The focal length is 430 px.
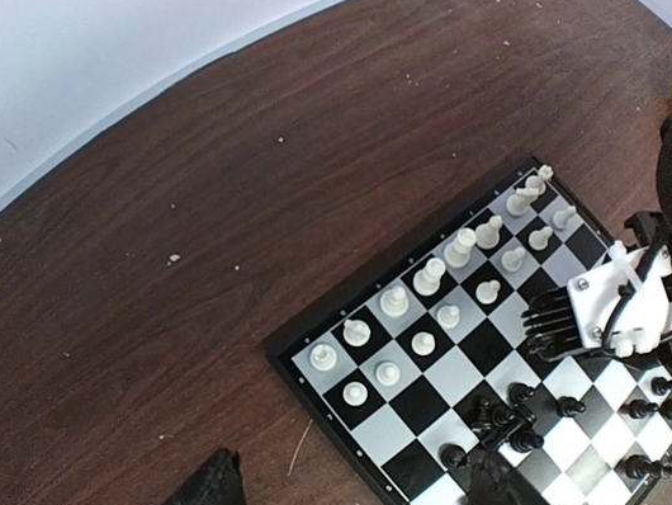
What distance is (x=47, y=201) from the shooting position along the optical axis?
0.358m

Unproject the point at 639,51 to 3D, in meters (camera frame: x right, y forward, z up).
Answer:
(0.402, 0.426, 0.269)

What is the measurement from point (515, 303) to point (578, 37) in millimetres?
375

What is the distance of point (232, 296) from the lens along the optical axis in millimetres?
321

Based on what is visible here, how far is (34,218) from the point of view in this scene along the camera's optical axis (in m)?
0.351

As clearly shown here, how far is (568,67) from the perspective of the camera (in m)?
0.407

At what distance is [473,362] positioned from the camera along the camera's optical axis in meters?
0.283

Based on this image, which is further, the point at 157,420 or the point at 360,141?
the point at 360,141

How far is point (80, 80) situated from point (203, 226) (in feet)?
0.686

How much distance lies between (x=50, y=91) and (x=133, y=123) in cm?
9.6

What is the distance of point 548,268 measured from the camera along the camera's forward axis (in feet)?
1.004

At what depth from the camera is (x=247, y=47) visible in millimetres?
418

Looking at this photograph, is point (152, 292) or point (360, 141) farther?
point (360, 141)

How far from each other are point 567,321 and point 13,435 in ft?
1.396

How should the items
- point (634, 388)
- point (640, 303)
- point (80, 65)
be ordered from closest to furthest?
point (640, 303) < point (634, 388) < point (80, 65)

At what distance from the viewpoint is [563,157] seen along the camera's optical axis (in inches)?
14.23

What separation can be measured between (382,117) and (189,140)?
0.180m

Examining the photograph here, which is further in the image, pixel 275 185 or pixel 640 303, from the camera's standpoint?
pixel 275 185

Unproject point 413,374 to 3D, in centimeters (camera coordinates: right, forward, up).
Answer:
(5.3, 28.1, -8.4)

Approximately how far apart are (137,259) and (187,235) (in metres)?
0.048

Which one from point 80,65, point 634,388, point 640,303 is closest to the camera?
point 640,303

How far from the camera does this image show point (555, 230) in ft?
1.040

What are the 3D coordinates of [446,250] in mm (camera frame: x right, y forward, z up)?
(82, 308, 1)
